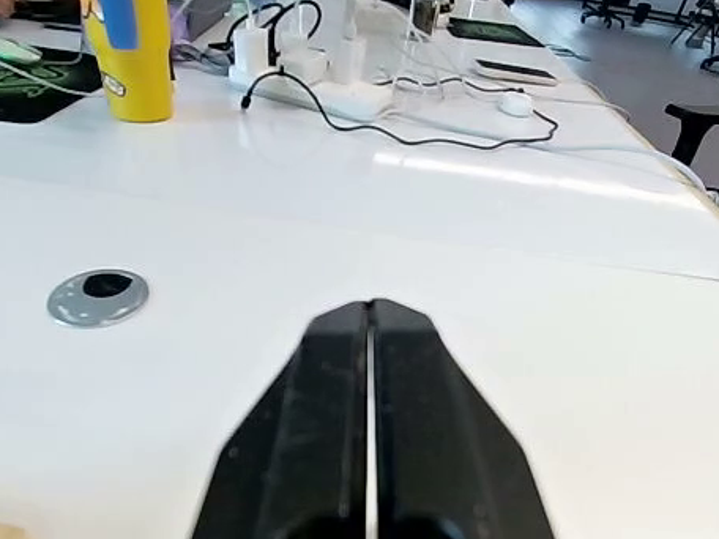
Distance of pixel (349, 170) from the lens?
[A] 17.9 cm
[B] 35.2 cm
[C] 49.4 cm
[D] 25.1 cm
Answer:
[C]
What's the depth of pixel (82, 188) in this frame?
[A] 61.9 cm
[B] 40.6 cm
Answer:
[B]
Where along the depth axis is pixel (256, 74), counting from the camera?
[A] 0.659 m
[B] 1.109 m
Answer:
[A]
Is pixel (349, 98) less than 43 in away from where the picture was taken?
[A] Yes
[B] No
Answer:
[A]
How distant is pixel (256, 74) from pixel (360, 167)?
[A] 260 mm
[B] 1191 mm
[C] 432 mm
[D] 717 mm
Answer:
[A]
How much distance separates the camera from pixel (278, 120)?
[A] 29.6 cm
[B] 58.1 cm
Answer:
[B]
